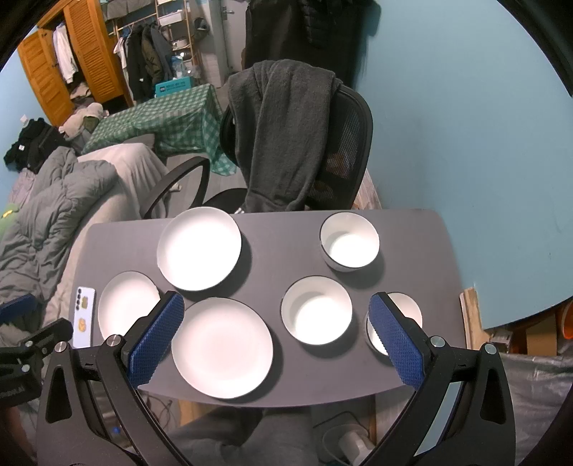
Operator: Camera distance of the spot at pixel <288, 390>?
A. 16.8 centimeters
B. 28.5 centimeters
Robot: B
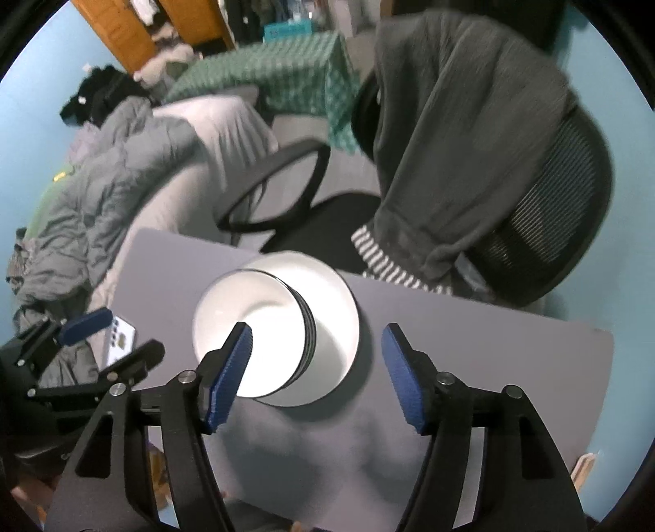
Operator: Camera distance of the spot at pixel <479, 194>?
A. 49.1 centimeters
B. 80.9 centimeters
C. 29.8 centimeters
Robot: C
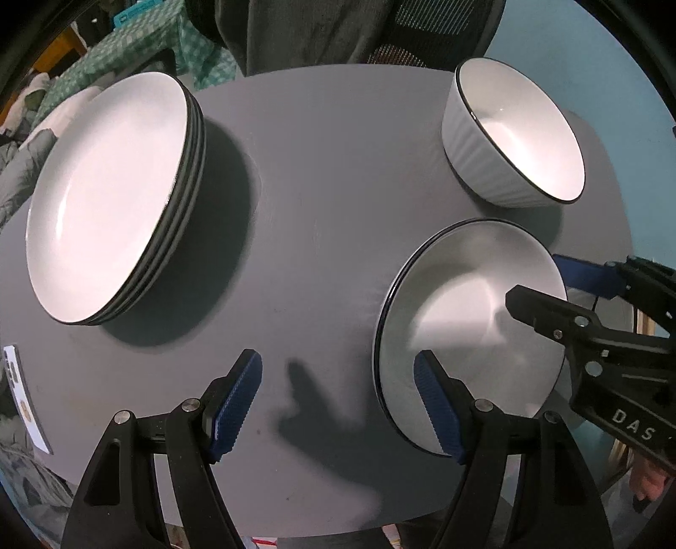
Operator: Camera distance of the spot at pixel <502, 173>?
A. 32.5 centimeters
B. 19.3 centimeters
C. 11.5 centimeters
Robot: C
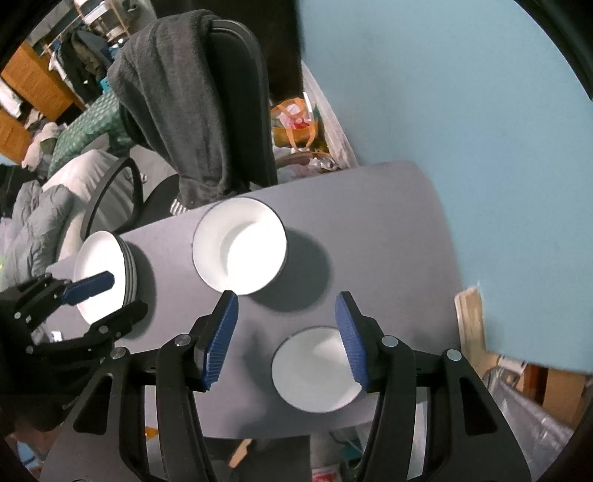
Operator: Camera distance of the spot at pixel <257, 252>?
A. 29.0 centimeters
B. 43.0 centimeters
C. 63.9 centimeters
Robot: A
